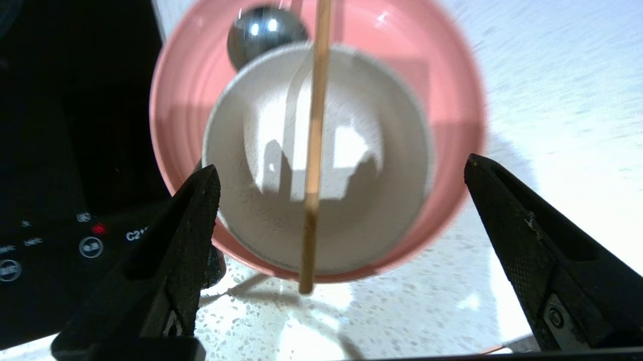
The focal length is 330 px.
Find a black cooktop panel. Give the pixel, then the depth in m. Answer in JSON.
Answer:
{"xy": [76, 150], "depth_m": 0.201}

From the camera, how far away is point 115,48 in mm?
210

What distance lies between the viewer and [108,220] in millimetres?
199

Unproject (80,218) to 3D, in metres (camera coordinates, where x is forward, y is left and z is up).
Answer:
(0.197, 0.147, -0.020)

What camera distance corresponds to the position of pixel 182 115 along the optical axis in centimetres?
20.0

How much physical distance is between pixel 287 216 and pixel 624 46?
0.26 meters

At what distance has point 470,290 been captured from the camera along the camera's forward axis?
0.21 meters

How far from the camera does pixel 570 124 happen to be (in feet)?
0.72

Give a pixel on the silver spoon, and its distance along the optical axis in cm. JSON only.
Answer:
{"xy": [261, 35], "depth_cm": 18.9}

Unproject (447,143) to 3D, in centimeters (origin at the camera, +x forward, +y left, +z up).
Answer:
(21.3, -8.3, 2.8)

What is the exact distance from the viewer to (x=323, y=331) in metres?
0.21

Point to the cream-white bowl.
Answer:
(382,201)

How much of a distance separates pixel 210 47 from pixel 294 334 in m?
0.19

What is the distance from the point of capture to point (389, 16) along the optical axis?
20.8cm

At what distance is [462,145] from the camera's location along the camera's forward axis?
20.7cm

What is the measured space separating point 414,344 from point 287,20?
21.6cm

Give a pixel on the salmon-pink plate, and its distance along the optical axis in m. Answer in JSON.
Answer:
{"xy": [452, 101], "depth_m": 0.211}

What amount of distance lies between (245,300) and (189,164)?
0.09 meters
